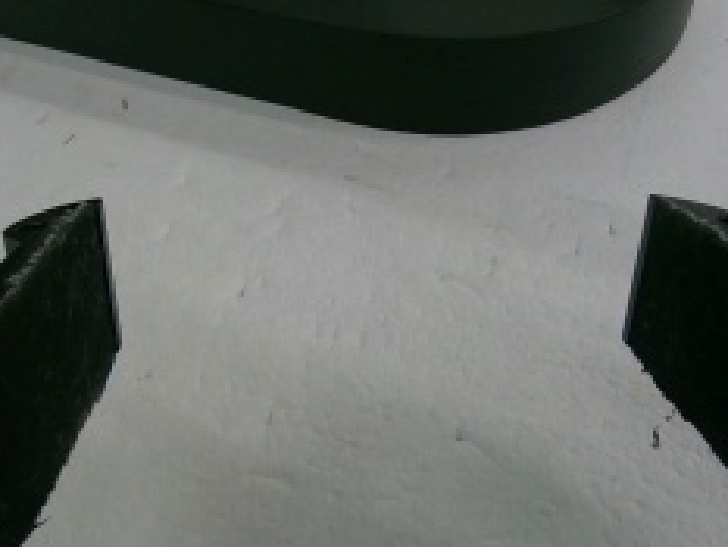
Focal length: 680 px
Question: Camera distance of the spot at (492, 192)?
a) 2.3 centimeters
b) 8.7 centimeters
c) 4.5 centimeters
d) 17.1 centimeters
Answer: d

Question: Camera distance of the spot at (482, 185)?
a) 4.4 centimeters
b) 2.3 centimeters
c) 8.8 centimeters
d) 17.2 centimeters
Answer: d

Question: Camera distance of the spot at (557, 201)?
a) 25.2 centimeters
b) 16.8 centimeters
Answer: b

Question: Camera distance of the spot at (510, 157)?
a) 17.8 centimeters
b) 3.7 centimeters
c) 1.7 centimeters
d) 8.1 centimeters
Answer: a

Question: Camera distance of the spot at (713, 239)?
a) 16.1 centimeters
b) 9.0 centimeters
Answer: b

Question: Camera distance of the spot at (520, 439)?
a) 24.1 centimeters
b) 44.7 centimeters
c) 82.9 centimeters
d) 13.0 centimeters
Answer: d

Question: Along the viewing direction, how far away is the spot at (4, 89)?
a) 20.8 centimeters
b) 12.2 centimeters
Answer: a

